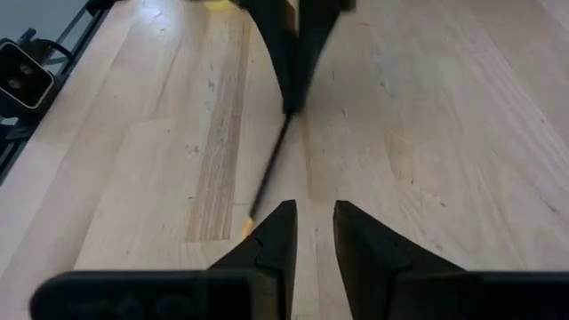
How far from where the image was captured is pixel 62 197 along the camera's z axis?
197mm

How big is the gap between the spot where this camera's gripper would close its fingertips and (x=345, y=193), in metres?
0.06

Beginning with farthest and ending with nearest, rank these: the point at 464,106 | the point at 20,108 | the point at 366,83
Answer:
the point at 20,108 > the point at 366,83 > the point at 464,106

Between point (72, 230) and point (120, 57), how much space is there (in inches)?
7.23

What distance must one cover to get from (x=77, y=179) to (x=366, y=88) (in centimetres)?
21.5

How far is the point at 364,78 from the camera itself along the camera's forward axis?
0.689ft

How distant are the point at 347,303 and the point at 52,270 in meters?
0.17

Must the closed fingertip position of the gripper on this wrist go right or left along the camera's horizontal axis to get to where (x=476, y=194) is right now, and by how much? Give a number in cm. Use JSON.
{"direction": "right", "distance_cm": 8.8}

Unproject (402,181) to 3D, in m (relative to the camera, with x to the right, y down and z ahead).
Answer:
(0.064, 0.011, 0.160)

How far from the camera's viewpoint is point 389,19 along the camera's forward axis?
9.61 inches

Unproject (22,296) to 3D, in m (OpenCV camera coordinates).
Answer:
(-0.148, 0.075, 0.161)

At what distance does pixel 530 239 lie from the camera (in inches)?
5.25

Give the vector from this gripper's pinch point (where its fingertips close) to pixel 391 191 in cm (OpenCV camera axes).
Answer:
(4.7, -0.2, 4.9)

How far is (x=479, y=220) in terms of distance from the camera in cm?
14.2

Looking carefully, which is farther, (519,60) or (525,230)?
(519,60)

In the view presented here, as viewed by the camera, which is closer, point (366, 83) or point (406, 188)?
point (406, 188)

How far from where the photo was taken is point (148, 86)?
0.25m

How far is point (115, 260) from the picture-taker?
164 millimetres

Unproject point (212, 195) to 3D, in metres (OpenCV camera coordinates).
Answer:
(-0.046, 0.020, 0.177)

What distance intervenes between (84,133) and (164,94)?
70 mm

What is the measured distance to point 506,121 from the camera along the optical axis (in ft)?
0.56

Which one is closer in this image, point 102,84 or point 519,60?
point 519,60

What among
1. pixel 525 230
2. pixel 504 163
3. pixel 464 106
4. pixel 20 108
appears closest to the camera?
pixel 525 230

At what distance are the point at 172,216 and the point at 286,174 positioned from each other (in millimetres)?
73

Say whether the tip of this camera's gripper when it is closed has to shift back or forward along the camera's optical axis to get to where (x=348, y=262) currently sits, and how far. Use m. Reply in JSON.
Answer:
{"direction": "back", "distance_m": 0.023}

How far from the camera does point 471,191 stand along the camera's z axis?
0.15 metres

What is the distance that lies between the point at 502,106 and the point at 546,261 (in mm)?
94
